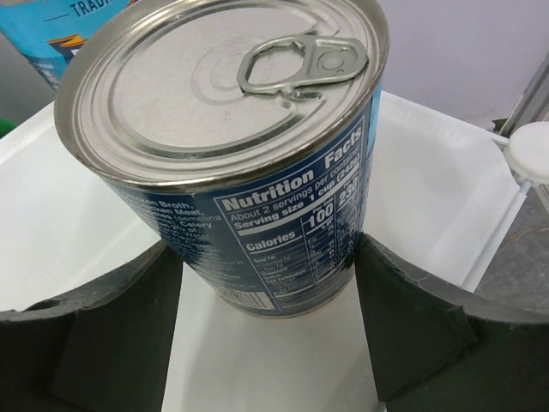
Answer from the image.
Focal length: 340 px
farther from camera: point x=250, y=358 than the tall blue-labelled can seen at x=232, y=112?
Answer: yep
which is deeper point x=222, y=89 or point x=47, y=69
Answer: point x=47, y=69
how far the tall blue-labelled can seen at x=232, y=112 from point x=250, y=358
No need to be exact.
Answer: 108mm
Say whether point x=437, y=229 sits closer to the lens than point x=369, y=241 does.
Answer: nope
